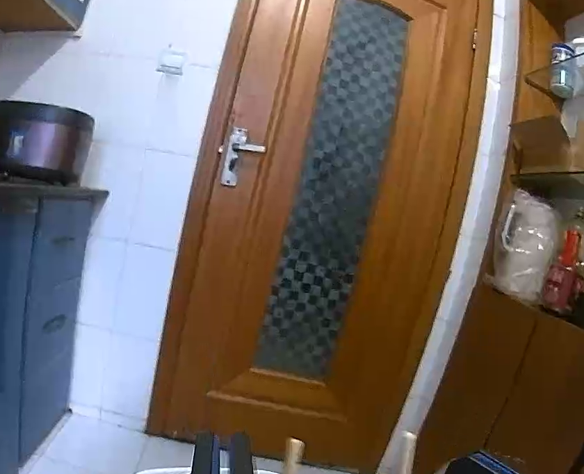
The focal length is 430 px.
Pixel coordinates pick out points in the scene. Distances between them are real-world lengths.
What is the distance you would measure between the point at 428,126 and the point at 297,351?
33.89 inches

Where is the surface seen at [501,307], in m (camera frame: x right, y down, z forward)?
(0.593, 0.166, 1.095)

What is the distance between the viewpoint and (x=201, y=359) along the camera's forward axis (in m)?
1.297

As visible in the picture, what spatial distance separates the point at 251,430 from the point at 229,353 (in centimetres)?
29.0

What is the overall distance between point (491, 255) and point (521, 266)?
0.132 metres

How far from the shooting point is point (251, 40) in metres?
1.251

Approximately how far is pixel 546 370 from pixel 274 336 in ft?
2.702

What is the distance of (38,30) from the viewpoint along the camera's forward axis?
1158 mm

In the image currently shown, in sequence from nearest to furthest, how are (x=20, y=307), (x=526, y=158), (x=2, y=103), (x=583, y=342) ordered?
1. (x=583, y=342)
2. (x=20, y=307)
3. (x=2, y=103)
4. (x=526, y=158)

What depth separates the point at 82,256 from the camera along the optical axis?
1.217 metres

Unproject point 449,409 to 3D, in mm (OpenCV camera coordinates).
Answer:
(493, 489, 1165)

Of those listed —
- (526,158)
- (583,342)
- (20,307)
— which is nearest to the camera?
(583,342)

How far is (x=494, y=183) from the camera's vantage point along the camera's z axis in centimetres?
132.5

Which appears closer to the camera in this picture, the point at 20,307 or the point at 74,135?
the point at 20,307

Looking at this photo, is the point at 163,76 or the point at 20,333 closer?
the point at 20,333

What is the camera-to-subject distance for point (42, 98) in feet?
3.931

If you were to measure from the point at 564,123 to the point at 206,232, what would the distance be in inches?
49.41

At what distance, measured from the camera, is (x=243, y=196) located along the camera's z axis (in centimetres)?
128.1

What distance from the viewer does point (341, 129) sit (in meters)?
1.317

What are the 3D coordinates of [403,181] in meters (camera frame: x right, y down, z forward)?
(0.359, -0.189, 1.351)

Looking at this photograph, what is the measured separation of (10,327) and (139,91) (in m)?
0.814

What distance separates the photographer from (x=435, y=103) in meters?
1.346

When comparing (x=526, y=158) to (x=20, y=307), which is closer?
(x=20, y=307)
